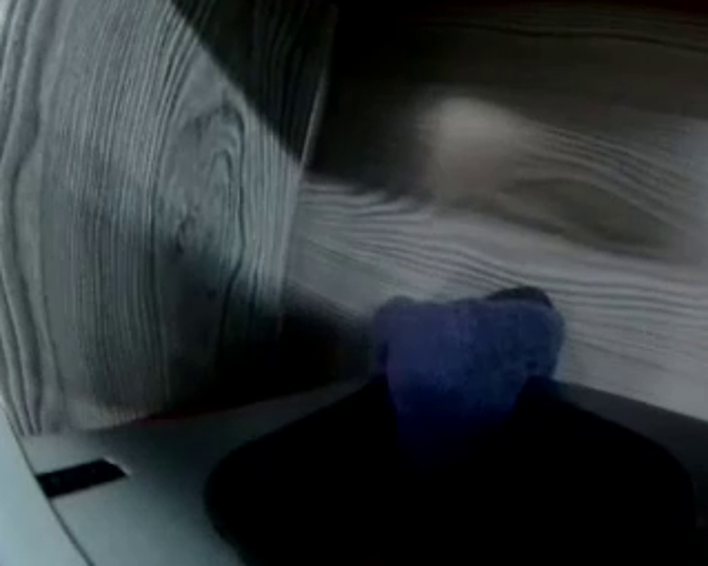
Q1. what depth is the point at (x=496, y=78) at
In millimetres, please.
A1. Around 104 millimetres

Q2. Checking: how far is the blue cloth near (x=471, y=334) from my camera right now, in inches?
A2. Around 2.9 inches

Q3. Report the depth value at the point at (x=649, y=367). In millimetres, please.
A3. Around 85 millimetres

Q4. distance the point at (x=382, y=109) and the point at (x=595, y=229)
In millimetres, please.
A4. Around 107 millimetres

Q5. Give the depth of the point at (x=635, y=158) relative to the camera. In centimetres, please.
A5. Around 7.6 centimetres

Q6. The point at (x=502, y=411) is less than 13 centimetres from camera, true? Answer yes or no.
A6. Yes

